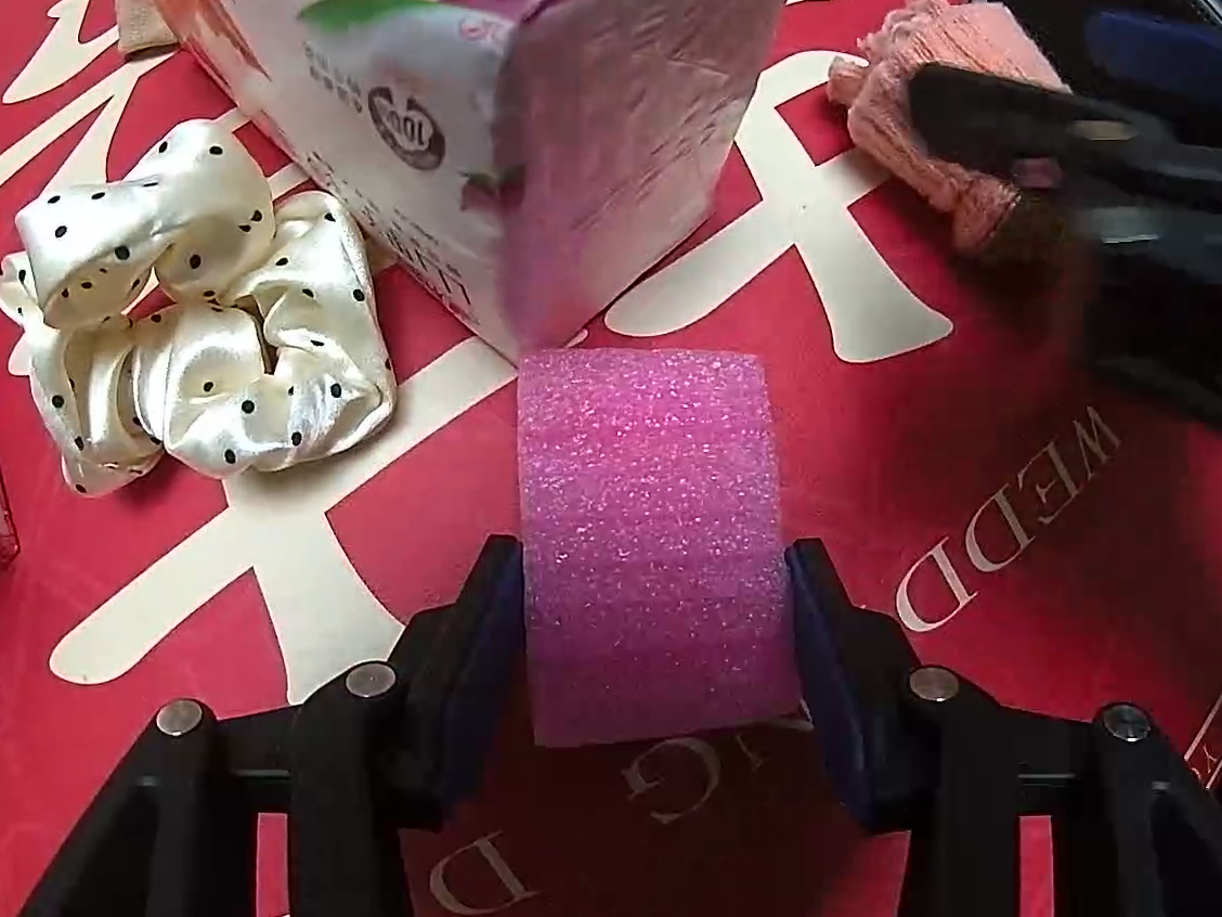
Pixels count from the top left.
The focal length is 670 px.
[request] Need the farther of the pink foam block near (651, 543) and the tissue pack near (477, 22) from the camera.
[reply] the pink foam block
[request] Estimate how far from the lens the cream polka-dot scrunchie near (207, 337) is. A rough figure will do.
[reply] 11 cm
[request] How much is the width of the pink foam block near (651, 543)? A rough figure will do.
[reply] 5 cm
